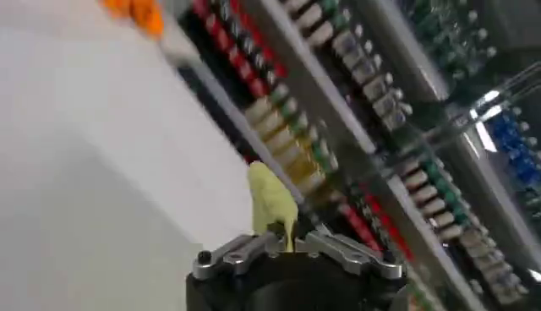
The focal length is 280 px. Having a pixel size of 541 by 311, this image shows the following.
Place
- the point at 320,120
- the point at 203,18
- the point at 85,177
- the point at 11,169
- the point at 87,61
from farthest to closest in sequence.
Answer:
the point at 320,120, the point at 203,18, the point at 87,61, the point at 85,177, the point at 11,169

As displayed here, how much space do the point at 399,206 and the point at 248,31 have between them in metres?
1.131

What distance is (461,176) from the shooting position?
1405 mm

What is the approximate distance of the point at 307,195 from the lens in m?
1.164

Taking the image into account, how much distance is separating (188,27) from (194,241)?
95.3 cm

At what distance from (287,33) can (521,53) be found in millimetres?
893

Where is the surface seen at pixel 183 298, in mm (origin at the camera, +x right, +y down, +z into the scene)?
(-81, 128, 254)

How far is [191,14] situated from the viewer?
102.4 centimetres

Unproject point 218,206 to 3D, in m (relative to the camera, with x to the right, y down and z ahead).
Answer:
(-0.077, 0.069, 0.406)

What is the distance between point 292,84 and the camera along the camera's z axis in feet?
4.428

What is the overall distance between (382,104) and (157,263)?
1058 millimetres

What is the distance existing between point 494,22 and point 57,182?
155.0 centimetres

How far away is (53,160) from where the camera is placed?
222 millimetres

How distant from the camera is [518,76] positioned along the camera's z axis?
3.140 ft

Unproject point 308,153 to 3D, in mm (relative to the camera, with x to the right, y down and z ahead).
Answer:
(151, -23, 1150)

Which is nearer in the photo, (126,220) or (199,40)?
(126,220)

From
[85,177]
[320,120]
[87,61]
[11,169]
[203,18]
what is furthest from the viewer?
[320,120]

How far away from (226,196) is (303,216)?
0.701m

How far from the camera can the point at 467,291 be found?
1.248m

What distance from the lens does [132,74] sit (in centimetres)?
41.6

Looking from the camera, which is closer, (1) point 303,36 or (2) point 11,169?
(2) point 11,169

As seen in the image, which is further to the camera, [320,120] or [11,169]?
[320,120]

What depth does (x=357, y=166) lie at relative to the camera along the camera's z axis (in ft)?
3.623
